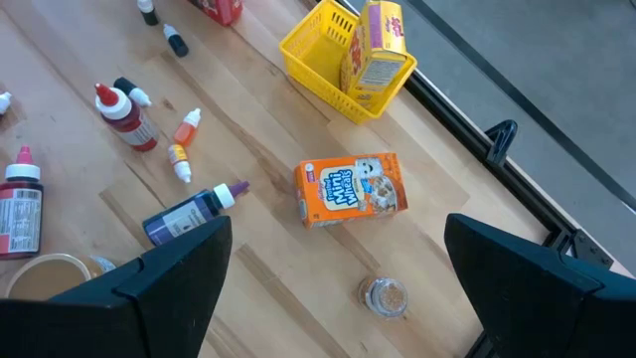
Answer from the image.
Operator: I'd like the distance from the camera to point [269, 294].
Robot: 368 millimeters.
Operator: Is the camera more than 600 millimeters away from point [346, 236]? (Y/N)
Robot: N.
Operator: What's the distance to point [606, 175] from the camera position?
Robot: 1557 millimeters.
